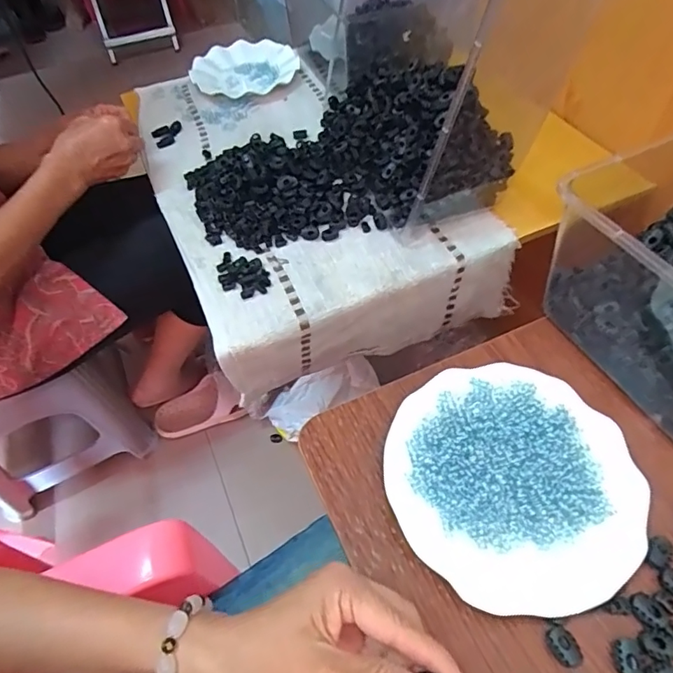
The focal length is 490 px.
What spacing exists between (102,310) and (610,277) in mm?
596

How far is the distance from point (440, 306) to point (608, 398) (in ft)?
0.75

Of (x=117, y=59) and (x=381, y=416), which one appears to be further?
(x=117, y=59)

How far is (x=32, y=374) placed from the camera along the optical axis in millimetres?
636

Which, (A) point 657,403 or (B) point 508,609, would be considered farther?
(A) point 657,403

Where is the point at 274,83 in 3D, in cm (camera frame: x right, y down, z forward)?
(-10.1, -41.0, 78.1)

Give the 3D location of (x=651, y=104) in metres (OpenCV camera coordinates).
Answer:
(0.382, -0.283, 0.604)

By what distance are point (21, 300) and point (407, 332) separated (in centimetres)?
49.6

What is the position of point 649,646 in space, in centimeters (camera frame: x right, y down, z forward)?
(20.1, 19.9, 33.0)

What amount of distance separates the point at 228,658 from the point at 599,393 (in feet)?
1.21

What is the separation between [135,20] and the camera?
1638mm

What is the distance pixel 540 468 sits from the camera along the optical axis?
38.2 cm

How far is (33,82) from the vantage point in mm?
1559

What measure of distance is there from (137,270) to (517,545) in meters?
0.59

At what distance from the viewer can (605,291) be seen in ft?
1.55

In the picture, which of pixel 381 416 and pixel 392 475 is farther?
pixel 381 416

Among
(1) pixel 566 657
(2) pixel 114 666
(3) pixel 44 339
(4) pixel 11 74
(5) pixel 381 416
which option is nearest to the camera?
(2) pixel 114 666

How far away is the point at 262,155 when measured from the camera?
632mm

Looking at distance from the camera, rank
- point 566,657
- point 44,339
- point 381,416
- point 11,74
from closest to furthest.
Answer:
point 566,657
point 381,416
point 44,339
point 11,74

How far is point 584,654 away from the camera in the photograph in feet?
1.09

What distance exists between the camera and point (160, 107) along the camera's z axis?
30.51 inches

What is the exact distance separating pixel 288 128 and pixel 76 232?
0.34 meters

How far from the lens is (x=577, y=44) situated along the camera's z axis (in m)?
0.66
